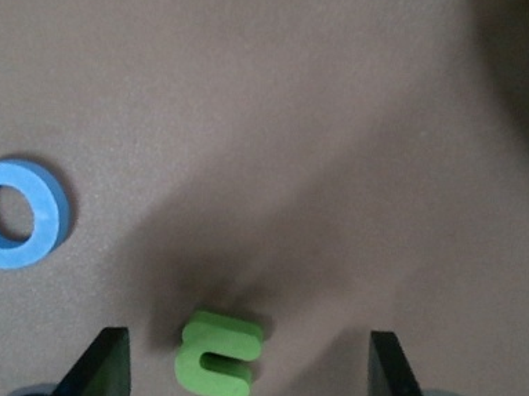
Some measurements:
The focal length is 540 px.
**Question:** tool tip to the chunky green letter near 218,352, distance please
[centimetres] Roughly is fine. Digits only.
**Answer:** 1

